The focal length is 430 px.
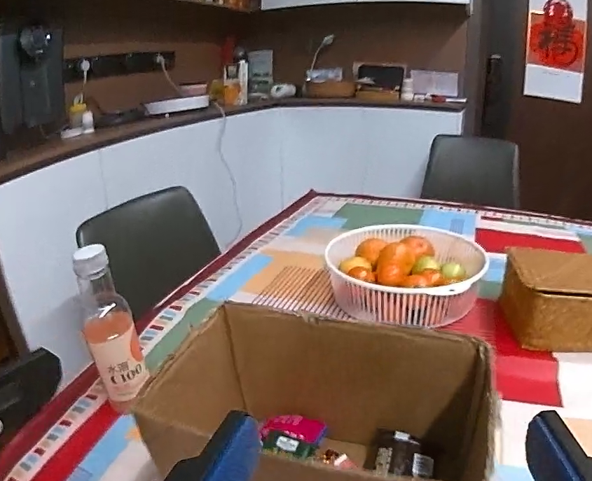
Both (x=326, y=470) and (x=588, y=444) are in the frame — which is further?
(x=588, y=444)

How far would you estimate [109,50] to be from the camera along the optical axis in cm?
156.3

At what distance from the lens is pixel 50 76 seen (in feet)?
4.114

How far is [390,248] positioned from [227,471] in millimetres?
622

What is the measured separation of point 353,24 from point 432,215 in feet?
5.009

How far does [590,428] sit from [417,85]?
2011mm

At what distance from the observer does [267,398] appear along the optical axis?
0.408 metres

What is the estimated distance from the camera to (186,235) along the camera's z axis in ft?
3.509

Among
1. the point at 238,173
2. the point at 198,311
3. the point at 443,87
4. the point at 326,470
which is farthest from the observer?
the point at 443,87

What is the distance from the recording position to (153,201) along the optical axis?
3.372 ft

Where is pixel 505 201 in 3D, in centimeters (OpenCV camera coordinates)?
(81.8, -17.0, 156.8)

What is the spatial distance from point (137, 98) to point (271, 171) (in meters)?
0.758

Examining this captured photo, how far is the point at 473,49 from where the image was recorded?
195.3 centimetres

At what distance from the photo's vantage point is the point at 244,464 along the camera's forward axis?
10.7cm

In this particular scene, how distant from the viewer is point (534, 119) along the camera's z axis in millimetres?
2077

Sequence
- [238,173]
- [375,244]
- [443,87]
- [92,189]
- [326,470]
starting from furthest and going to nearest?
[443,87] → [238,173] → [92,189] → [375,244] → [326,470]

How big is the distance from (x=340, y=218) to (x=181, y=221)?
40.3 cm

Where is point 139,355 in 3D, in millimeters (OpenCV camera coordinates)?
(-187, 125, 470)

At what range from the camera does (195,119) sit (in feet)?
4.986

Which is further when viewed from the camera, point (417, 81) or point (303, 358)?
point (417, 81)

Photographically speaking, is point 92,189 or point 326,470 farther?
point 92,189

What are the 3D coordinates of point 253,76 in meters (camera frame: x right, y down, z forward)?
(-0.286, -0.966, 2.435)

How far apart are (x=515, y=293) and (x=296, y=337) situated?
0.366 m
